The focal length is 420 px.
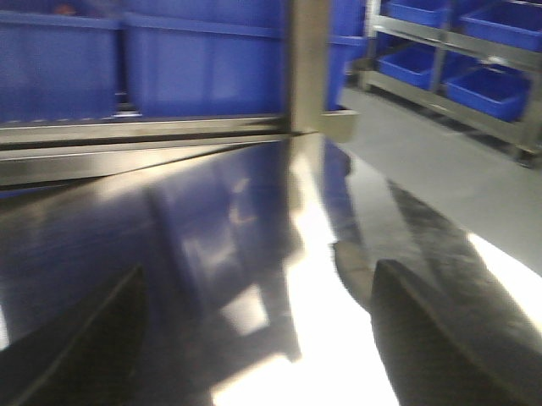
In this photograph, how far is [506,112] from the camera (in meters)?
2.520

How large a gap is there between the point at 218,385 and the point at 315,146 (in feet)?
1.617

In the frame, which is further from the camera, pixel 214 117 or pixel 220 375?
pixel 214 117

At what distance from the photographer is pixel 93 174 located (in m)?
0.657

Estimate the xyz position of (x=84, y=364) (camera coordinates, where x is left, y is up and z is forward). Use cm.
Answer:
(3.4, -3.5, 8.1)

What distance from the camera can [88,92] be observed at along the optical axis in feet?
2.400

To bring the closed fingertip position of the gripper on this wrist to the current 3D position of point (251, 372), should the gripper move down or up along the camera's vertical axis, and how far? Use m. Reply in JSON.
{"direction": "down", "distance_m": 0.131}

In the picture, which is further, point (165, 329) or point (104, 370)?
point (165, 329)

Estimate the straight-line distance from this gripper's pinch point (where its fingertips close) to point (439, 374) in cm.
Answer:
5.1

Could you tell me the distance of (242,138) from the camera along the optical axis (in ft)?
2.567

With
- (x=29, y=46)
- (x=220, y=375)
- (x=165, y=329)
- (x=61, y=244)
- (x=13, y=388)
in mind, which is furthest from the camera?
(x=29, y=46)

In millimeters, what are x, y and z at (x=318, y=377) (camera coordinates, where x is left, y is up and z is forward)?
(-48, -165, 360)

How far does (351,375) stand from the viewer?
363 millimetres

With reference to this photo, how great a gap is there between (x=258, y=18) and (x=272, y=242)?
0.452 m

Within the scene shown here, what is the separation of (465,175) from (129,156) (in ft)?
7.031

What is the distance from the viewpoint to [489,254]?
50.7 cm

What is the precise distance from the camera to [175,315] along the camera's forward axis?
0.412 metres

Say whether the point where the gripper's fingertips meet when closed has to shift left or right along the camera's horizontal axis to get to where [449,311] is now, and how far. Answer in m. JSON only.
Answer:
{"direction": "right", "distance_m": 0.040}

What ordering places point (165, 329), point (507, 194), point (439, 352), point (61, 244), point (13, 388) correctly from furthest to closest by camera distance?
point (507, 194) → point (61, 244) → point (165, 329) → point (439, 352) → point (13, 388)

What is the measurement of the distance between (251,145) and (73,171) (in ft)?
1.000

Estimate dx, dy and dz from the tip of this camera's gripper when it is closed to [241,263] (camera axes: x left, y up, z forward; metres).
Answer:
(0.023, -0.061, 0.361)

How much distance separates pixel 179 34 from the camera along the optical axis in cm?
71.2

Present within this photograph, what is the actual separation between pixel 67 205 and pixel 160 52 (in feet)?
0.990

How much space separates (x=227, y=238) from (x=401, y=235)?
8.70 inches

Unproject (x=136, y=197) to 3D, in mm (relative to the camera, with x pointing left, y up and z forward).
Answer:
(180, -18, 604)

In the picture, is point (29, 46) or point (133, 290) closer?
point (133, 290)

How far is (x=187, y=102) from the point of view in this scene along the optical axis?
781 millimetres
